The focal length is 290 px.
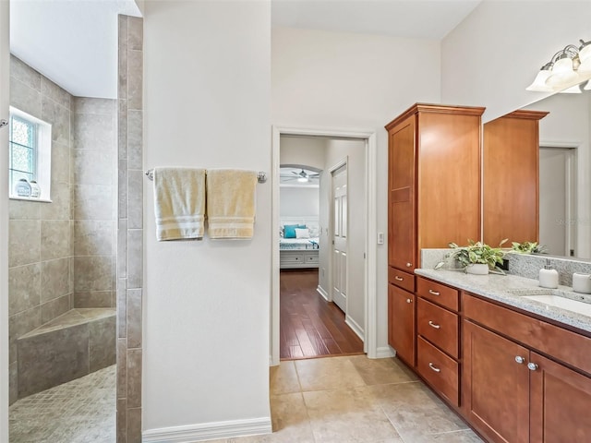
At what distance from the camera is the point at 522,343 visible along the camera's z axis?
134cm

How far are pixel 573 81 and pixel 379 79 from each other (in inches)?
55.4

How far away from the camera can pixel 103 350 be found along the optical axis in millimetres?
2408

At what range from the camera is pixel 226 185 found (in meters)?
1.58

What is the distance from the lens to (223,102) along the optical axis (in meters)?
1.65

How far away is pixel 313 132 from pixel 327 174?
210 cm

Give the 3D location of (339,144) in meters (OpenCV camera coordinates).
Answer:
(0.60, -1.05, 3.94)

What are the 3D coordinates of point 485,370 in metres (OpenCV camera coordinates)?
(1.03, 0.81, 1.56)

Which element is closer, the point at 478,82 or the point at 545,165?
the point at 545,165

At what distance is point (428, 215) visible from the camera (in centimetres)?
221

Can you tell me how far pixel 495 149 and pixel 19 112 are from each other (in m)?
3.49

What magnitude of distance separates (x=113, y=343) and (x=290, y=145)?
3.43 meters

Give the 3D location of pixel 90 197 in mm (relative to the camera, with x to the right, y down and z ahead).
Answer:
(-1860, -222, 2627)

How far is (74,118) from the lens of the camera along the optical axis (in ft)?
8.50

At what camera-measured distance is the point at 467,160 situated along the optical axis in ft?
7.41

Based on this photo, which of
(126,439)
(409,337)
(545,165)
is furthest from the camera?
(409,337)

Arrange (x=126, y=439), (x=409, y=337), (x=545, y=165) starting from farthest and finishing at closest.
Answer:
(x=409, y=337), (x=545, y=165), (x=126, y=439)

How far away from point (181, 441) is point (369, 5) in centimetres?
328

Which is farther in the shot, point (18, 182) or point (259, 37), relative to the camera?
point (18, 182)

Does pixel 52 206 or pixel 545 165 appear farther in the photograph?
pixel 52 206

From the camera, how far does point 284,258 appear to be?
7078mm

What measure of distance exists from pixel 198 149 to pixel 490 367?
1.97 metres

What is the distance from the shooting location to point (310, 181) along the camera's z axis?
824 cm
